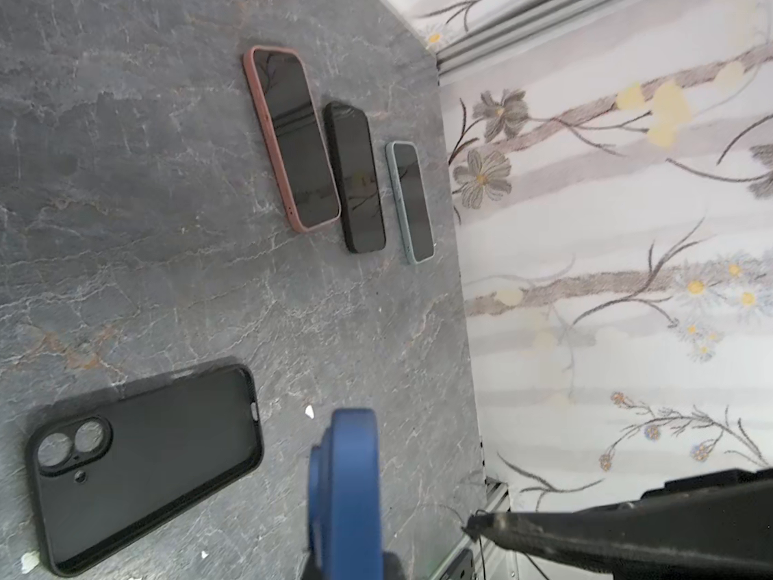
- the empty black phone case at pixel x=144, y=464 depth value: 0.274 metres
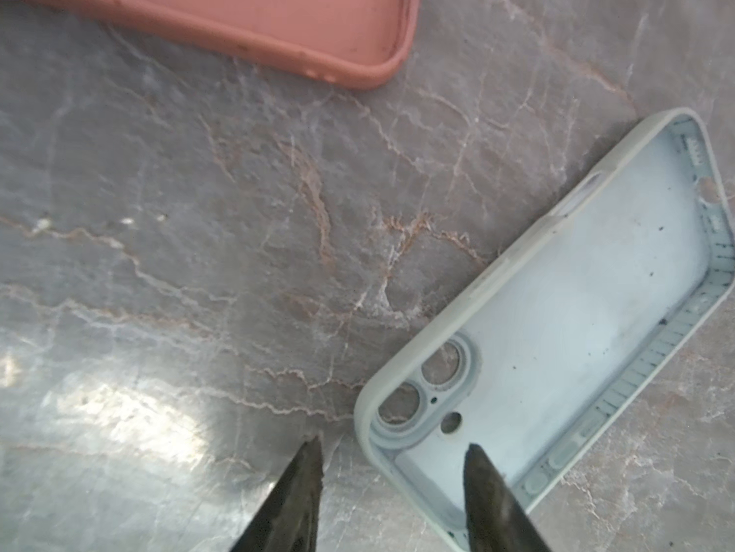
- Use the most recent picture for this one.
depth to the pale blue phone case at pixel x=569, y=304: 0.119 metres
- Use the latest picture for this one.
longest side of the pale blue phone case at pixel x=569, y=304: 0.161 metres
